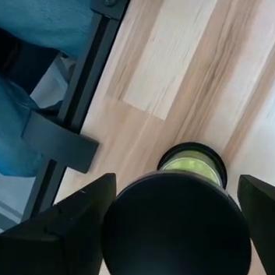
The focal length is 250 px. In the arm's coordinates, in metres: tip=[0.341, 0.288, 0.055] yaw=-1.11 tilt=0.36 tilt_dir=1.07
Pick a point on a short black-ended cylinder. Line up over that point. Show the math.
Short black-ended cylinder: pixel (177, 229)
Where the gripper would land: (179, 185)
Gap right in the image ≈ 0.004 m
Gap up in the image ≈ -0.004 m
Image right, in the arm's axes = (cos(yaw), sin(yaw)) = (cos(-1.11), sin(-1.11)) = (0.445, -0.896)
Image up, in the arm's axes = (-sin(yaw), cos(yaw)) = (0.896, 0.445)
Move = gap right × image right + gap up × image up = 0.004 × (0.445, -0.896) + (-0.004) × (0.896, 0.445) = (-0.002, -0.005) m
Target = tip + move = (0.341, 0.288) + (-0.002, -0.005) = (0.339, 0.283) m
Distance to move = √((-0.002)² + (-0.005)²) = 0.005 m
Lined up already (within 0.02 m)? 0.005 < 0.02, so yes
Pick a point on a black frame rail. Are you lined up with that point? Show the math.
Black frame rail: pixel (72, 117)
Where the gripper would land: (179, 185)
Gap right in the image ≈ -0.086 m
Gap up in the image ≈ 0.032 m
Image right, in the arm's axes = (cos(yaw), sin(yaw)) = (cos(-1.11), sin(-1.11)) = (0.445, -0.896)
Image up, in the arm's axes = (-sin(yaw), cos(yaw)) = (0.896, 0.445)
Move = gap right × image right + gap up × image up = -0.086 × (0.445, -0.896) + 0.032 × (0.896, 0.445) = (-0.010, 0.091) m
Target = tip + move = (0.341, 0.288) + (-0.010, 0.091) = (0.331, 0.379) m
Distance to move = √((-0.010)² + 0.091²) = 0.092 m
Lined up (within 0.02 m)? 0.092 ≥ 0.02, so no
